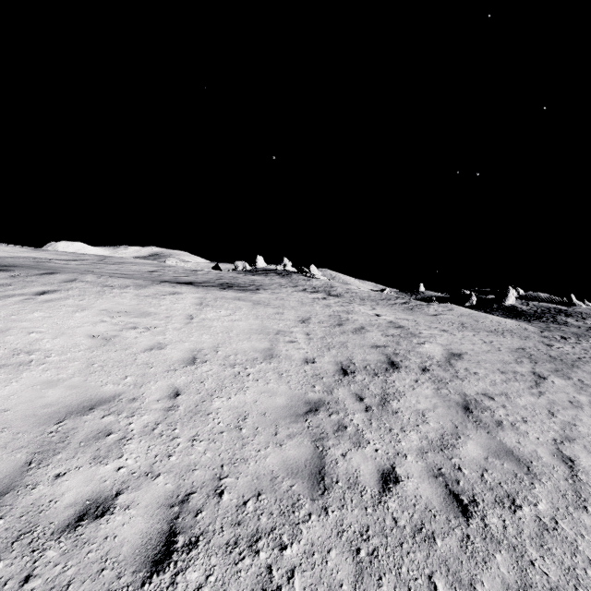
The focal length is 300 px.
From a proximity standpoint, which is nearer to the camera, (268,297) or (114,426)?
(114,426)

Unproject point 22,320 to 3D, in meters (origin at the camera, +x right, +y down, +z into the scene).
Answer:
(-6.47, 0.60, 7.01)

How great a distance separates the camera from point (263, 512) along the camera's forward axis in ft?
12.6

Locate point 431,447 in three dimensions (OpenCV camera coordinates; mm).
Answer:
(2634, 2938, 5715)

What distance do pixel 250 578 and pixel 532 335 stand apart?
24.7 meters

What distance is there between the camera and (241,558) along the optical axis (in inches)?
129

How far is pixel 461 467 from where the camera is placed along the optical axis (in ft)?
17.3

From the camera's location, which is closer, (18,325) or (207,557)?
(207,557)

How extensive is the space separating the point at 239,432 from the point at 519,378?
1026 centimetres

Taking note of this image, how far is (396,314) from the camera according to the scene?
22797mm

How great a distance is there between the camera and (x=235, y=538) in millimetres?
3473

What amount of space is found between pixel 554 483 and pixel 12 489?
823 cm

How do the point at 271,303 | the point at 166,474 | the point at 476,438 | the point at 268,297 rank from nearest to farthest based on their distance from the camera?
1. the point at 166,474
2. the point at 476,438
3. the point at 271,303
4. the point at 268,297

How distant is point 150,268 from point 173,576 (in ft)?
86.6

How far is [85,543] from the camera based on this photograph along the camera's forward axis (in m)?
3.20

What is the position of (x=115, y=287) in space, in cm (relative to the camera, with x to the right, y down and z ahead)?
(-622, -27, 1023)

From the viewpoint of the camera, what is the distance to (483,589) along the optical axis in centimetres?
334

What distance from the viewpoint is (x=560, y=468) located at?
564 centimetres

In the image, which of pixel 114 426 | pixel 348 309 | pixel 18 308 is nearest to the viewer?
pixel 114 426

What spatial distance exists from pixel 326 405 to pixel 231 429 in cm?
219

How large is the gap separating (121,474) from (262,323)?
690 cm

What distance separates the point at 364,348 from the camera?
1071cm

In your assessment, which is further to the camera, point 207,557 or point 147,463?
point 147,463
